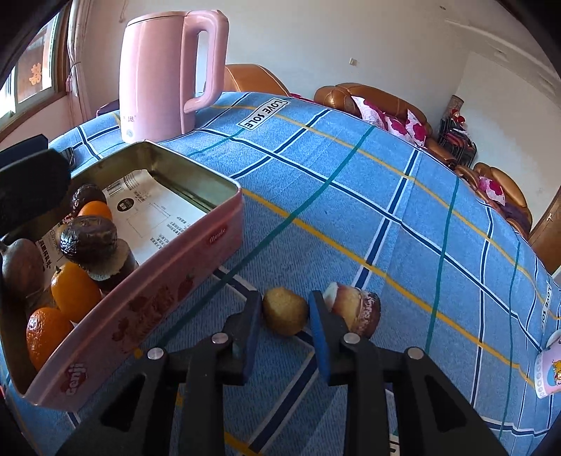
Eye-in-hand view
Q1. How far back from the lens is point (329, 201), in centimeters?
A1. 21.5 cm.

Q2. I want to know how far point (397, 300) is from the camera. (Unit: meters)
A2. 0.151 m.

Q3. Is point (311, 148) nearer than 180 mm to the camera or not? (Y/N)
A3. N.

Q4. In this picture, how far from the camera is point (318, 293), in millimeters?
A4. 114 mm.

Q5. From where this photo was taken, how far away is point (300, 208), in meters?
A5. 0.201 m.

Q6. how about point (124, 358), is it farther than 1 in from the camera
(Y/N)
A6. Y.

